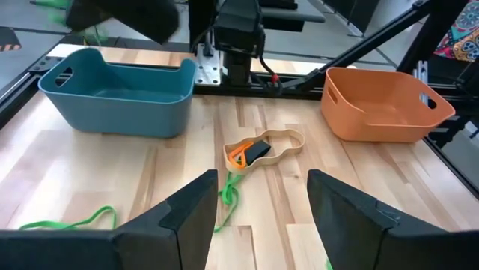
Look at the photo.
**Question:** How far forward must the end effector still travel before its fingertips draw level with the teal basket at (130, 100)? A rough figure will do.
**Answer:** 22 centimeters

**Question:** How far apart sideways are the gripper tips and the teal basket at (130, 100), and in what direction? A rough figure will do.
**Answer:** 16 centimeters to the left

